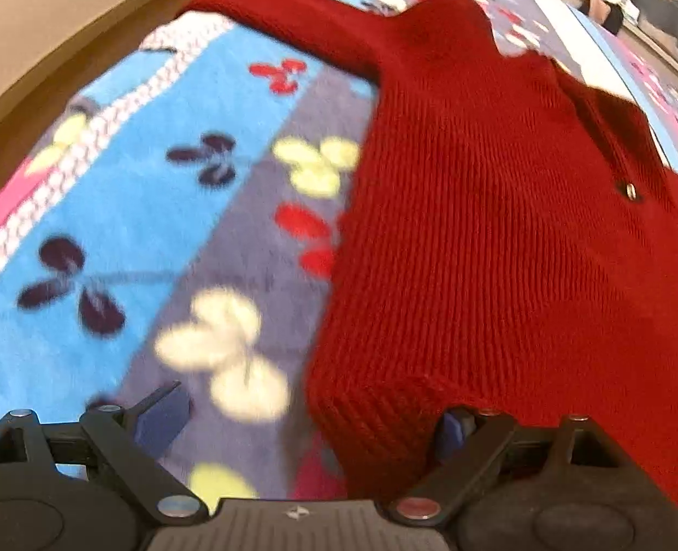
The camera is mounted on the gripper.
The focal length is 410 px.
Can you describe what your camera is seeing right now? A red ribbed knit garment is spread over a colorful leaf-patterned fabric, with my two gripper fingers at the bottom of the view and one of them at the garment's edge.
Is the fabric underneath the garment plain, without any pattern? No, it's patterned.
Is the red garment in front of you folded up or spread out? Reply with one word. Spread
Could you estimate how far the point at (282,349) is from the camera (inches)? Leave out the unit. 8
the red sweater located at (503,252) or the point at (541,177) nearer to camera red sweater located at (503,252)
